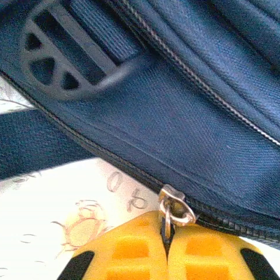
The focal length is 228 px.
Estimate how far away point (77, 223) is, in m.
0.092
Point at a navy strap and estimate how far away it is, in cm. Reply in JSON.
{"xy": [15, 148], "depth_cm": 8.8}
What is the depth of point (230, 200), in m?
0.072
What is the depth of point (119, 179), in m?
0.096
